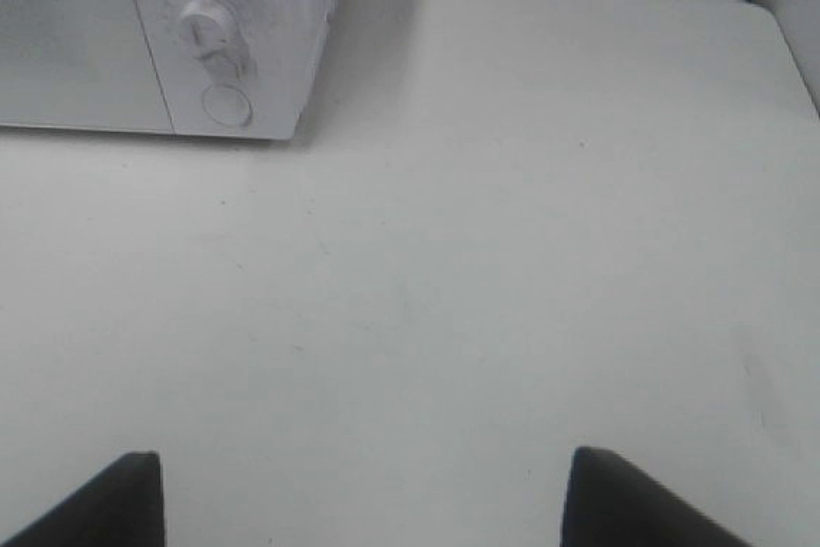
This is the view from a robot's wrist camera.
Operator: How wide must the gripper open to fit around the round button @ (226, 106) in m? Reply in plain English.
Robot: About 0.035 meters.
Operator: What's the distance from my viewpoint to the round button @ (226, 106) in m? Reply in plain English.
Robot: The round button @ (226, 106) sits about 0.523 meters away.
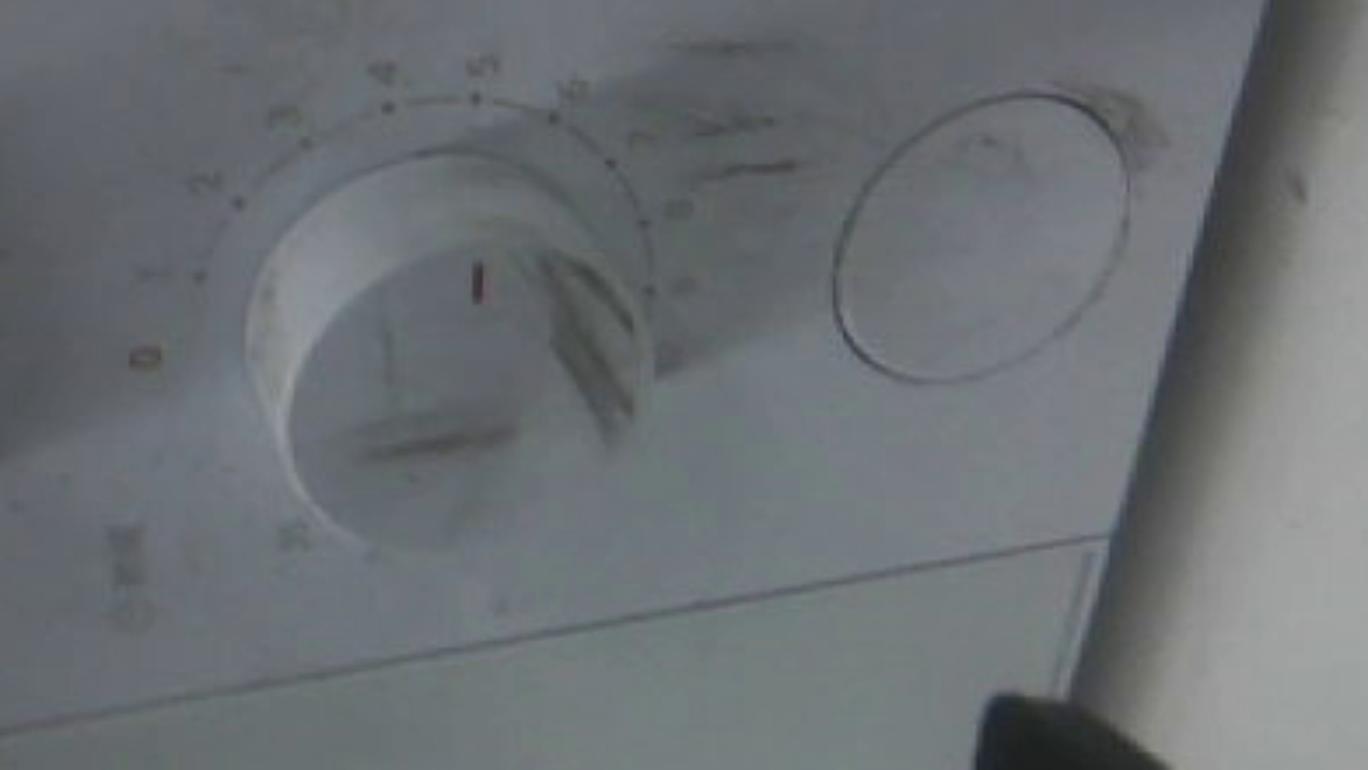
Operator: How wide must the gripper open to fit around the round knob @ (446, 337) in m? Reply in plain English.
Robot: About 0.035 meters.
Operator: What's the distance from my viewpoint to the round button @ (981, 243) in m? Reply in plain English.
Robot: The round button @ (981, 243) sits about 0.191 meters away.
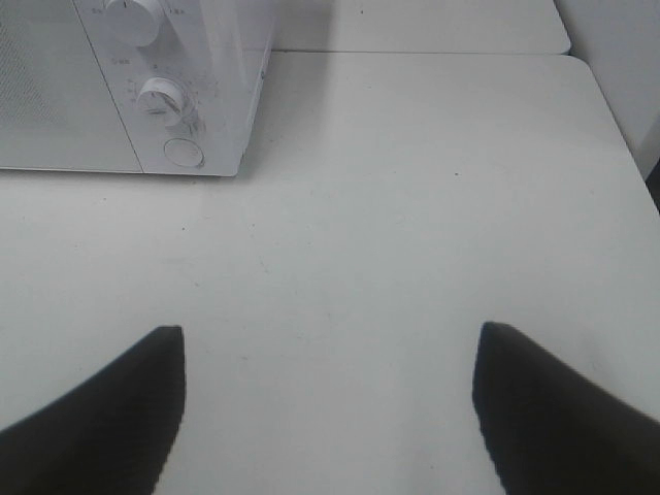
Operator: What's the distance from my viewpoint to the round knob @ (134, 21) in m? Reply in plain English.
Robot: The round knob @ (134, 21) sits about 0.361 meters away.
